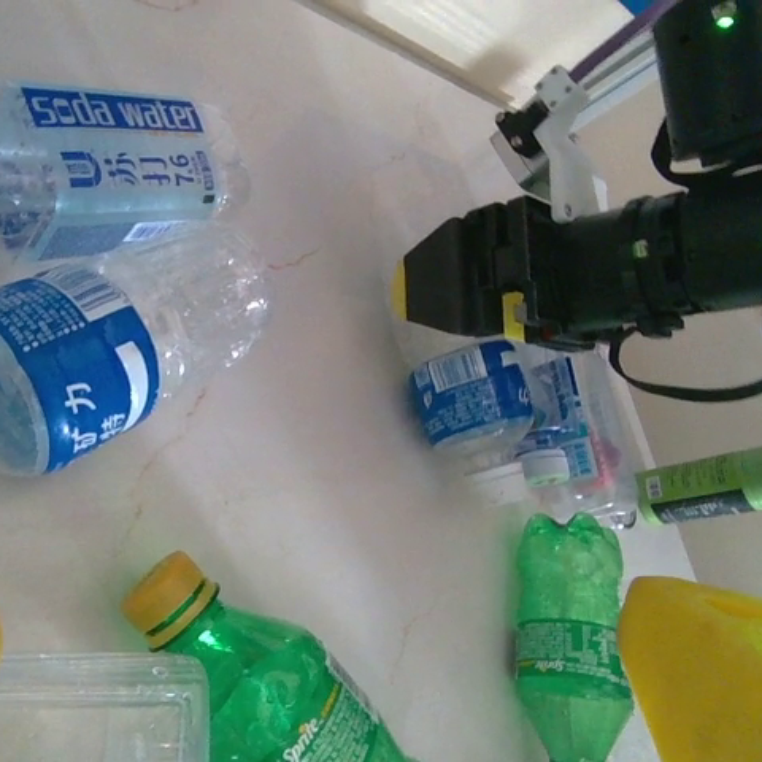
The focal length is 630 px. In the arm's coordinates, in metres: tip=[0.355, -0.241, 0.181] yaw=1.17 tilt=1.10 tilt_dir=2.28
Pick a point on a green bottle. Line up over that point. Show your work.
Green bottle: pixel (286, 705)
Where the gripper would land: (32, 653)
Error right in the picture ≈ 0.084 m
Error up in the picture ≈ -0.013 m
Picture right, in the arm's axes = (cos(yaw), sin(yaw)) = (cos(1.17), sin(1.17)) = (0.390, 0.921)
Picture up, in the arm's axes = (-sin(yaw), cos(yaw)) = (-0.921, 0.390)
Move = error right × picture right + error up × picture up = 0.084 × (0.390, 0.921) + (-0.013) × (-0.921, 0.390) = (0.045, 0.072) m
Goal = tip + move = (0.355, -0.241) + (0.045, 0.072) = (0.400, -0.169) m
Length of the move = √(0.045² + 0.072²) = 0.085 m
Lined up to begin with (within 0.02 m)? 0.085 ≥ 0.02, so no
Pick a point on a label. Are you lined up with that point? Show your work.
Label: pixel (81, 345)
Where the gripper would land: (32, 653)
Error right in the picture ≈ -0.009 m, after correcting for the viewing angle (in raw pixels, the point is right of the landing spot)
Error up in the picture ≈ 0.086 m
Picture right, in the arm's axes = (cos(yaw), sin(yaw)) = (cos(1.17), sin(1.17)) = (0.390, 0.921)
Picture up, in the arm's axes = (-sin(yaw), cos(yaw)) = (-0.921, 0.390)
Move = error right × picture right + error up × picture up = -0.009 × (0.390, 0.921) + 0.086 × (-0.921, 0.390) = (-0.083, 0.025) m
Goal = tip + move = (0.355, -0.241) + (-0.083, 0.025) = (0.272, -0.216) m
Length of the move = √((-0.083)² + 0.025²) = 0.087 m
Lined up (within 0.02 m)? 0.087 ≥ 0.02, so no
